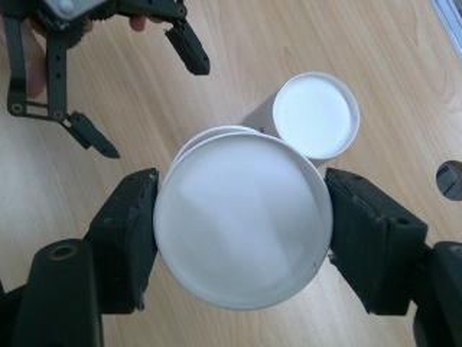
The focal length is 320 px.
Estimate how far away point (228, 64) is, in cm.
37.0
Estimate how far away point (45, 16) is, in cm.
17.8
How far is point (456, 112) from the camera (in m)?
0.385
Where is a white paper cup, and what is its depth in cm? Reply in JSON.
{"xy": [308, 114], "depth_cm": 18.8}
